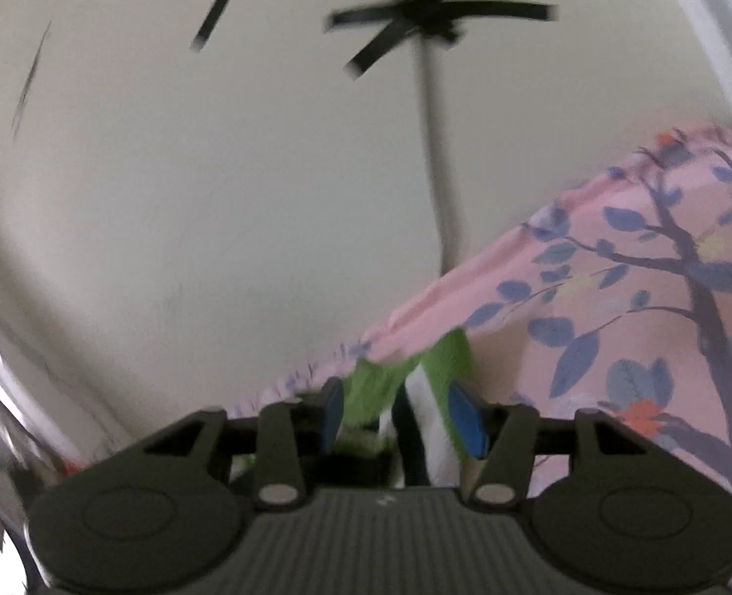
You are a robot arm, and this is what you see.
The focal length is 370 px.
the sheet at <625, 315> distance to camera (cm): 19
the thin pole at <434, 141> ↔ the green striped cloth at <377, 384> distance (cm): 24
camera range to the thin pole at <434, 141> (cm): 33
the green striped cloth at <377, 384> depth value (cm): 34
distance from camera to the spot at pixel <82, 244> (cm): 49
